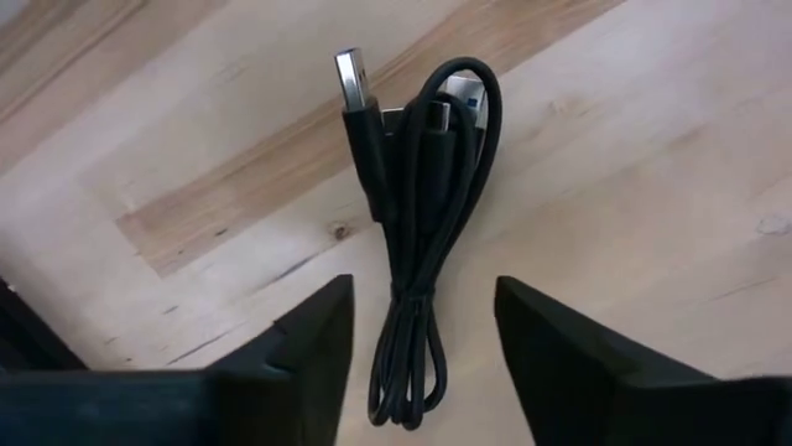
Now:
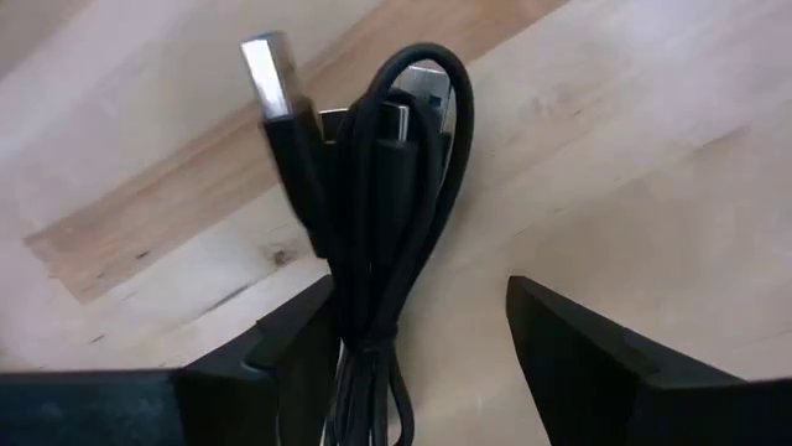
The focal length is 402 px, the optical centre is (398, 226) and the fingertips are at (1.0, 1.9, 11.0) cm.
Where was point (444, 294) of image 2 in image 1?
[475, 262]
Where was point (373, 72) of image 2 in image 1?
[425, 78]
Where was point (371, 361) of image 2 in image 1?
[414, 309]
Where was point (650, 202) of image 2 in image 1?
[637, 188]
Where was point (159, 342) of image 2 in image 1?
[227, 311]
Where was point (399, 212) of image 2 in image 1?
[441, 187]
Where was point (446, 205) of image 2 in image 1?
[478, 184]
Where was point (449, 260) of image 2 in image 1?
[480, 234]
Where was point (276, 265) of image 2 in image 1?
[336, 240]
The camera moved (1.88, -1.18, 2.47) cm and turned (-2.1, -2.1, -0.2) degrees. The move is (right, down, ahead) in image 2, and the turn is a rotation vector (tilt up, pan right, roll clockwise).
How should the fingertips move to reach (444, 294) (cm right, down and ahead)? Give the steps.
Same point in image 1: (475, 262)
Lens distortion: small
Without the rotation = (475, 262) rotated by (2.1, 2.1, 0.2) degrees = (490, 248)
Parallax in x = 490 - 444 = 46 px
Pixels from centre = 490 - 398 = 92 px
Depth = (focal length × move right - pixels from centre × move ahead) / parallax = (402 × 1.88 - 92 × 2.47) / 46 = (755.76 - 227.24) / 46 = 528.52 / 46 = 11.5 cm
Right of the camera = (x - centre x) × depth / focal length = (444 - 398) × 11.5 / 402 = 1.3 cm
Down from the camera = (y - centre y) × depth / focal length = (294 - 226) × 11.5 / 402 = 1.9 cm
From the fingertips = (right, down, depth) - fingertips = (1.3, 1.9, 11.5) - (1.0, 1.9, 11.0) = (0.3, 0.0, 0.5) cm
Is that point where the fingertips would close? yes
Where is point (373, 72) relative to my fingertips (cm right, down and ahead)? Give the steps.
Same point in image 1: (425, 78)
Lens distortion: small
Without the rotation = (425, 78) rotated by (2.1, 2.1, 0.2) degrees = (441, 61)
Parallax in x = 441 - 373 = 68 px
Pixels from centre = 441 - 398 = 43 px
Depth = (focal length × move right - pixels from centre × move ahead) / parallax = (402 × 1.88 - 43 × 2.47) / 68 = (755.76 - 106.21) / 68 = 649.55 / 68 = 9.6 cm
Right of the camera = (x - centre x) × depth / focal length = (373 - 398) × 9.6 / 402 = -0.6 cm
Down from the camera = (y - centre y) × depth / focal length = (72 - 226) × 9.6 / 402 = -3.7 cm
From the fingertips = (right, down, depth) - fingertips = (-0.6, -3.7, 9.6) - (1.0, 1.9, 11.0) = (-1.6, -5.6, -1.4) cm
Is that point where the fingertips would close? no
